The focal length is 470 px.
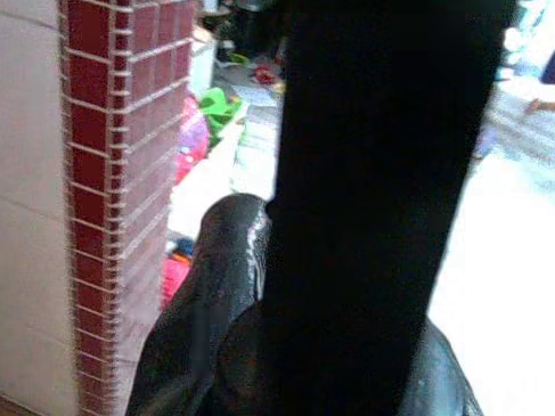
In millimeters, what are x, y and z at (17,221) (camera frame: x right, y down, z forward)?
(-344, 18, 588)

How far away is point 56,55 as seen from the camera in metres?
0.449

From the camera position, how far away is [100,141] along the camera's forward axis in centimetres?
48.3

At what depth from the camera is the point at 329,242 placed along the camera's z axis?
52mm

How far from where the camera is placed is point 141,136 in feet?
1.720

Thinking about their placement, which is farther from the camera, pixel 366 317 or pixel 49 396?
pixel 49 396

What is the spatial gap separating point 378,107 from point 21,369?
906 mm

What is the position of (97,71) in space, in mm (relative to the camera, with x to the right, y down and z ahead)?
(-178, -135, 444)

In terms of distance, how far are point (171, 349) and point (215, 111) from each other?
41.15 inches

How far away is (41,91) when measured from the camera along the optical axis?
47.6cm

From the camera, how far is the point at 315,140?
5.0 cm

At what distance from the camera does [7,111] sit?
50.5 cm

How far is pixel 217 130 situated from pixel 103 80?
58.8 centimetres

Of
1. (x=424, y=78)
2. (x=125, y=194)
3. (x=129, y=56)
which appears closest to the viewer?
(x=424, y=78)

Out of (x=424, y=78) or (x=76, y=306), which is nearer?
(x=424, y=78)

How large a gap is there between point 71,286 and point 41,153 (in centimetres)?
19.7

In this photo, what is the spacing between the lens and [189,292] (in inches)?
2.84

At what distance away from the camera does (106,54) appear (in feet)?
1.422

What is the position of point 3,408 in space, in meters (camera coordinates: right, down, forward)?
(-0.519, 0.381, 0.836)

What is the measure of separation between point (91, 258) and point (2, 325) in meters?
0.290

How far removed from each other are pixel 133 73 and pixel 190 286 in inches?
17.24

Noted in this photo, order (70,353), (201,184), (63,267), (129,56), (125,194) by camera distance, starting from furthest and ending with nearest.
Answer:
(201,184)
(70,353)
(63,267)
(125,194)
(129,56)

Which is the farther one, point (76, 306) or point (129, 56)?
point (76, 306)
